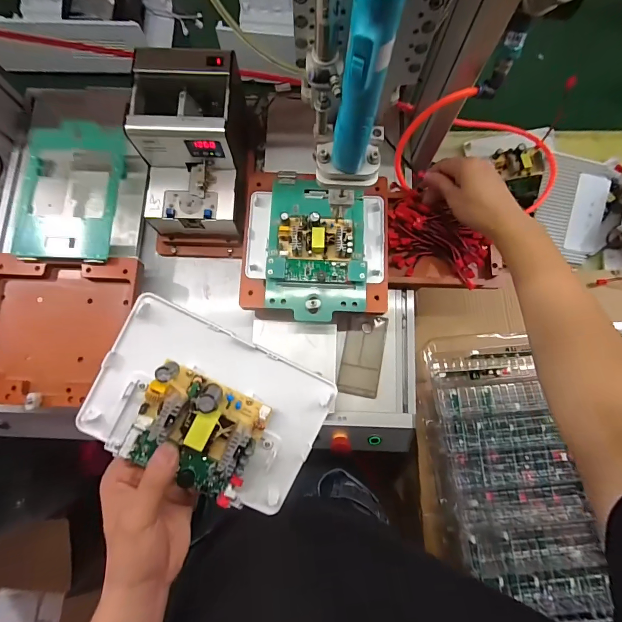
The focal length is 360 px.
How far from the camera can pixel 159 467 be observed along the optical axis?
0.287m

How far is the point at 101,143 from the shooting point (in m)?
0.504

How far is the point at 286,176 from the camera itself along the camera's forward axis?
50.2cm

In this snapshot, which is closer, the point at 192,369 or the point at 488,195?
the point at 192,369

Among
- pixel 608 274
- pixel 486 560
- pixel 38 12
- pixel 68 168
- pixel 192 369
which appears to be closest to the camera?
pixel 192 369

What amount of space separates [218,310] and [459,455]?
15.89 inches

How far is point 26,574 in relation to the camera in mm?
1084

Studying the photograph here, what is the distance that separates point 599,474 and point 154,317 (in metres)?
0.410

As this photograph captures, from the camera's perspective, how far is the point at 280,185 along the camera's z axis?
0.501 metres

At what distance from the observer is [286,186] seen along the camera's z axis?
50.2cm

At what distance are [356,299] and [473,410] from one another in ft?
0.775

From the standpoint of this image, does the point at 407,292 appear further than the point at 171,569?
Yes

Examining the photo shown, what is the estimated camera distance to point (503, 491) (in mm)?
480

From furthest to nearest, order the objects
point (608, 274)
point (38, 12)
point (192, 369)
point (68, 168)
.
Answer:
1. point (38, 12)
2. point (608, 274)
3. point (68, 168)
4. point (192, 369)

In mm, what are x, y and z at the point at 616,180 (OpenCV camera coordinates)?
(575, -246, 672)

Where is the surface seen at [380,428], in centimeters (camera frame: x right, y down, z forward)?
(10.1, 17.1, 51.9)

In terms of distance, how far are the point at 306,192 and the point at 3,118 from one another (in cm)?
50.6

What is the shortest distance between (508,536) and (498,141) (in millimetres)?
675

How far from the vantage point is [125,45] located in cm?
68.1

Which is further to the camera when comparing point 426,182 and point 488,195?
point 426,182

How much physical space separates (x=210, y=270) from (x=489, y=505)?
515 millimetres

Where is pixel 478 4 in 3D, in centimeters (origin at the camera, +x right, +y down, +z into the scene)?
(16.5, -30.2, 35.2)

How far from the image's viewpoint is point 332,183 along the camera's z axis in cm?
36.1
